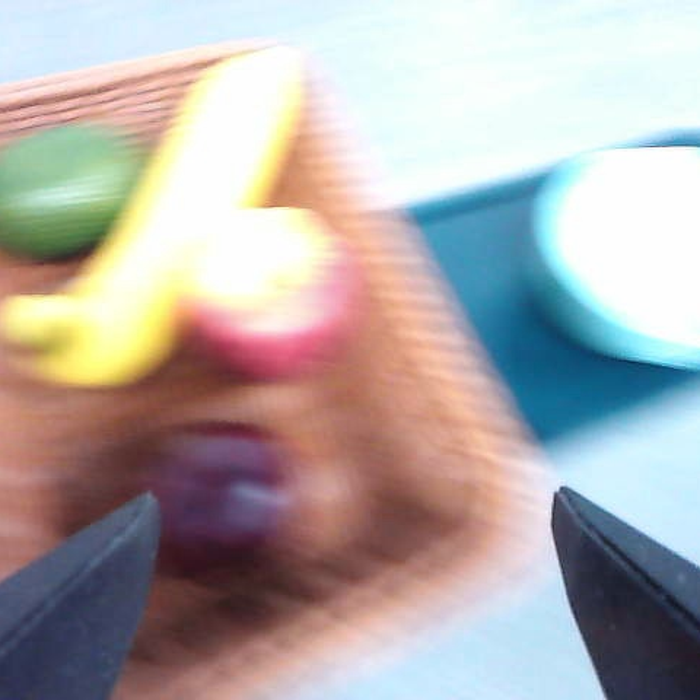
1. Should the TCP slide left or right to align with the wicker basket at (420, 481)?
Right, judging by the image.
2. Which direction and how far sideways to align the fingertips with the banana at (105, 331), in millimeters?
I'd say 100 mm left.
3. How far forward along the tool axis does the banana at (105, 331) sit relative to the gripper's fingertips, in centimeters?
14.3 cm more.
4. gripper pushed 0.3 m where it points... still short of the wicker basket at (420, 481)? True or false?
False.
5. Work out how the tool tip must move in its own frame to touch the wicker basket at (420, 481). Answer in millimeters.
Move the gripper 25 mm right, 77 mm down and 134 mm forward.
